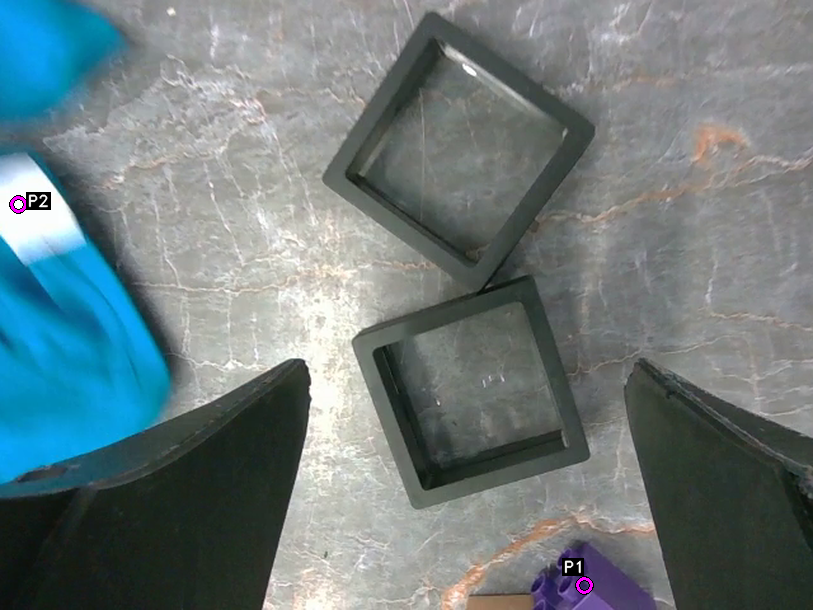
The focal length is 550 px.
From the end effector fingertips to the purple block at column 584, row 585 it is 10.4 centimetres.
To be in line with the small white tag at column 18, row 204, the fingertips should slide 19.0 centimetres to the left.
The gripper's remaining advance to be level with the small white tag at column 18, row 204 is 9.7 centimetres.
